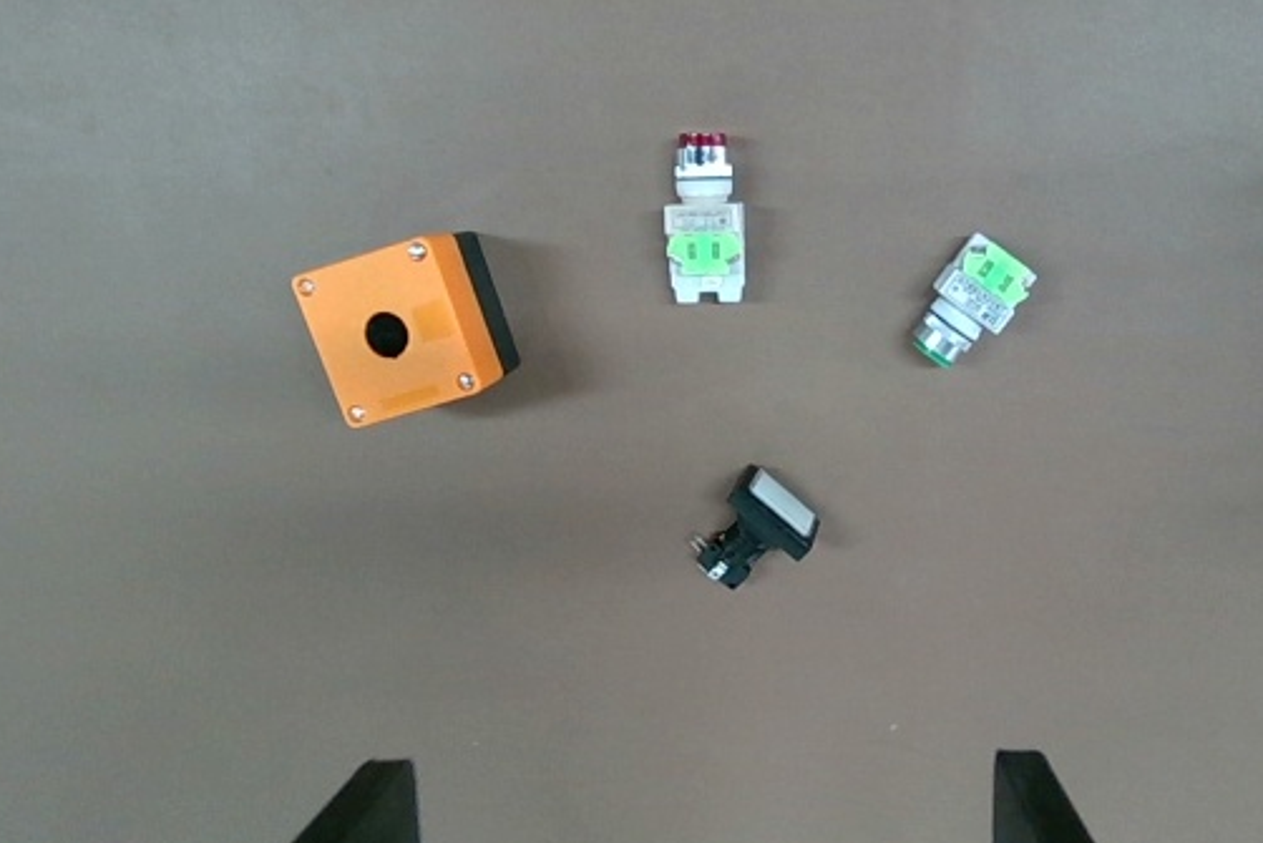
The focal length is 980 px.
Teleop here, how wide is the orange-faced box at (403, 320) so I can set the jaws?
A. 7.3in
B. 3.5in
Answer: B. 3.5in
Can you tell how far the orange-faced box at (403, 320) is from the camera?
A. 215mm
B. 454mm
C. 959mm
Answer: B. 454mm
